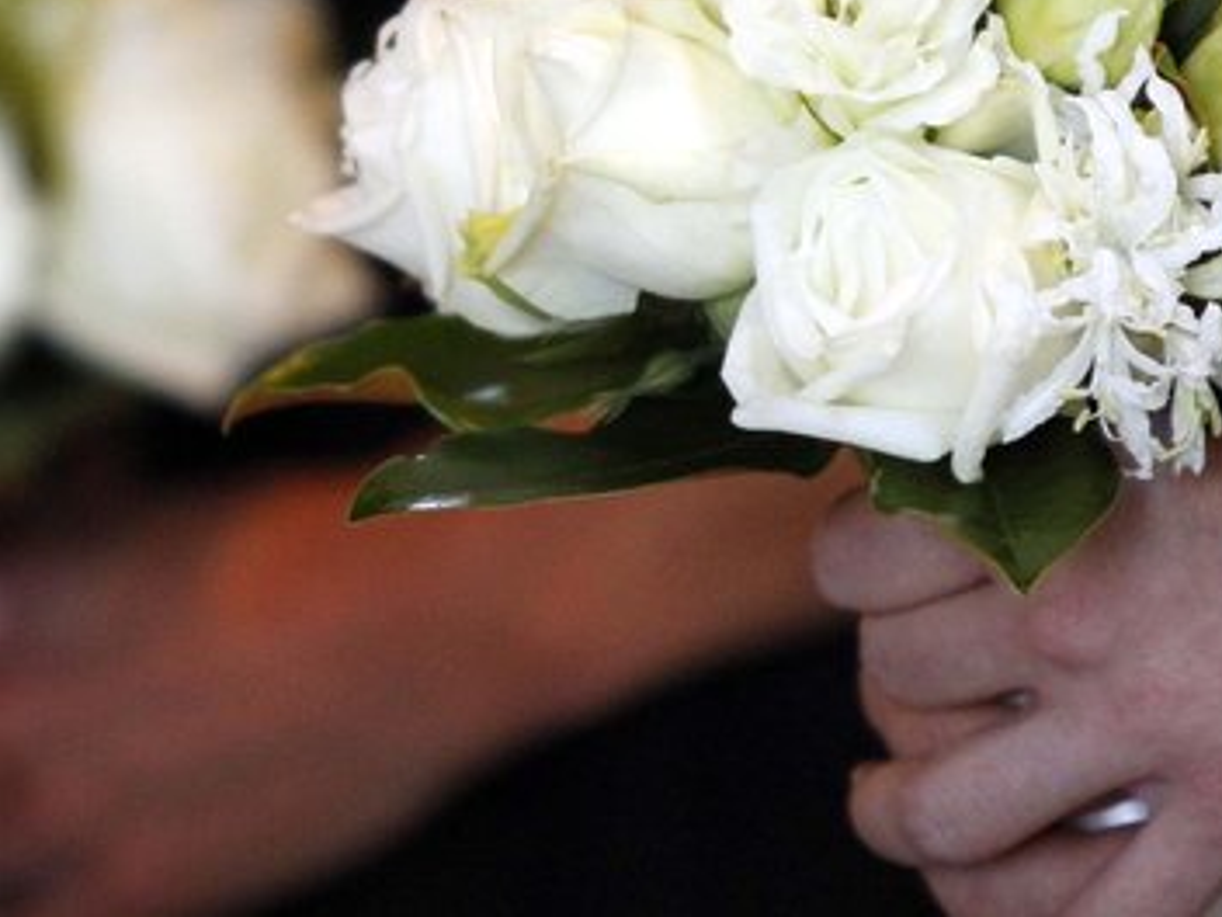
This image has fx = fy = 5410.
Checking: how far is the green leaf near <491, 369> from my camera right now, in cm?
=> 81 cm.
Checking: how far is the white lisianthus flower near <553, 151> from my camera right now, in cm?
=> 78 cm.
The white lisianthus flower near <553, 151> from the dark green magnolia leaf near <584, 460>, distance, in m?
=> 0.05 m.
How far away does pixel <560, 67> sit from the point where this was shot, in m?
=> 0.77 m.
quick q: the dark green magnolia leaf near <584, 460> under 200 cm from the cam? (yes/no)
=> Yes.
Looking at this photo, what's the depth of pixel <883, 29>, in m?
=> 0.76 m.
